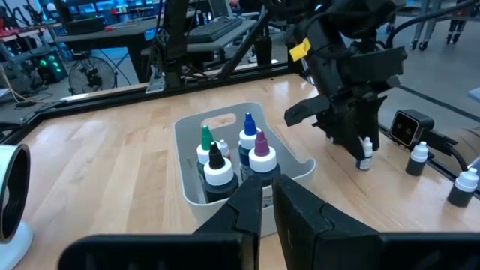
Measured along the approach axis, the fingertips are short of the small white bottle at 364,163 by 0.213m.
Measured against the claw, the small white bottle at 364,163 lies right.
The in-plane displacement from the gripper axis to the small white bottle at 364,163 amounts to 0.162m right and 0.096m down.
